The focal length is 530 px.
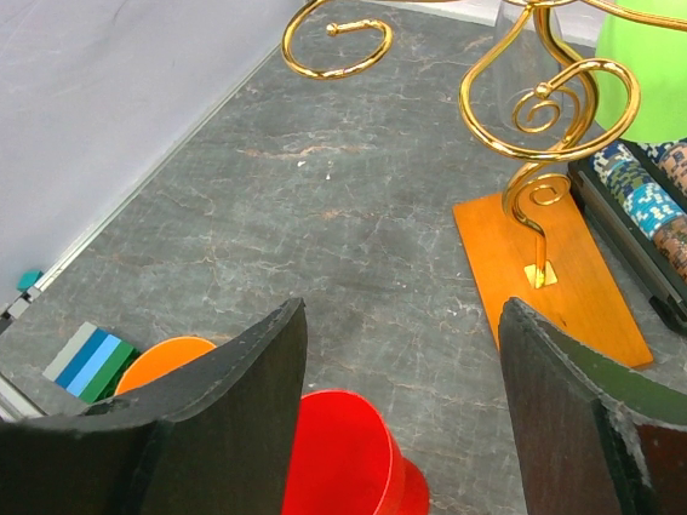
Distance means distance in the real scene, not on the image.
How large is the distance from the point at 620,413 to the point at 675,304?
1.326ft

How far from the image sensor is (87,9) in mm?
667

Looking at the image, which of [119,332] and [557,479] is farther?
[119,332]

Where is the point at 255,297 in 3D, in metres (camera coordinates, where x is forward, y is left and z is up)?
(0.576, 0.092, -0.042)

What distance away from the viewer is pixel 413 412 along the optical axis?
18.12 inches

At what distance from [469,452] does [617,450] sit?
1.303 feet

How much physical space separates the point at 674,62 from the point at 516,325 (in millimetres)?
254

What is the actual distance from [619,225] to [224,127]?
530mm

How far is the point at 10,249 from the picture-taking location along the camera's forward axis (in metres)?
0.713

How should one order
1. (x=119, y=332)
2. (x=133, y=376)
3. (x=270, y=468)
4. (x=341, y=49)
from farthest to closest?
(x=341, y=49) → (x=119, y=332) → (x=133, y=376) → (x=270, y=468)

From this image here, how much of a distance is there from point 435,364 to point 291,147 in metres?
0.351

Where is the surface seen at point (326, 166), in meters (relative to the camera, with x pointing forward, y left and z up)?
(0.650, 0.019, 0.112)

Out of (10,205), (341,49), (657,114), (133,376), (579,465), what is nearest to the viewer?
(579,465)

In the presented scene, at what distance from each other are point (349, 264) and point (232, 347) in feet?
1.498

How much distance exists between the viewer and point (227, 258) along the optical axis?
0.616 m

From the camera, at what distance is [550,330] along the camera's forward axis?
0.111 metres

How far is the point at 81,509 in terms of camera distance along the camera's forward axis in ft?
0.183

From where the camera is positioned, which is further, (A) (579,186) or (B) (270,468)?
(A) (579,186)

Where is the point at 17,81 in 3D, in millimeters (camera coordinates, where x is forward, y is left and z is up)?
(644, 370, 202)

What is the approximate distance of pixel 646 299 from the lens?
1.457 feet

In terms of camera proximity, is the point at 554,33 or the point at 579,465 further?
the point at 554,33

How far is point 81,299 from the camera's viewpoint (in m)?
0.646

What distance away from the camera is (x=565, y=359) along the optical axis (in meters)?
0.093
